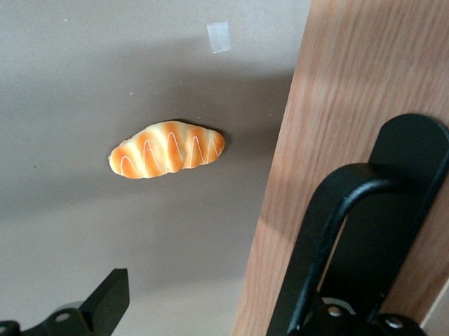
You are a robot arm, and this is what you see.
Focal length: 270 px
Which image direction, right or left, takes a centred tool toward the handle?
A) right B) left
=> A) right
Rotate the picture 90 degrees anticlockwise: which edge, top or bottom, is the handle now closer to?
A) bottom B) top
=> B) top
